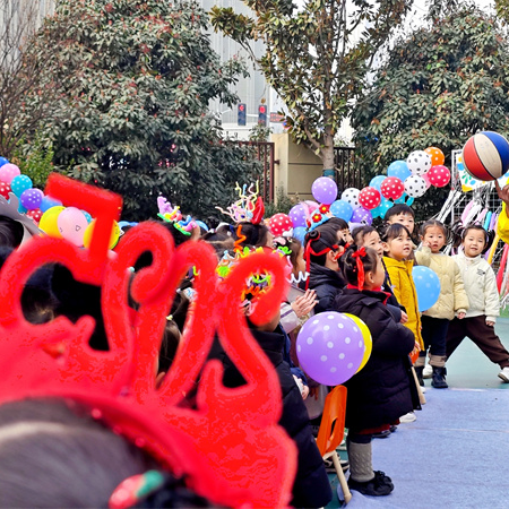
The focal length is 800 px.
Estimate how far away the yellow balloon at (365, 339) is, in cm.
352.0
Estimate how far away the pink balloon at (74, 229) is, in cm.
416.8
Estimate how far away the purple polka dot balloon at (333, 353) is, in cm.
334.0
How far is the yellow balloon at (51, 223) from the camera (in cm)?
482.8
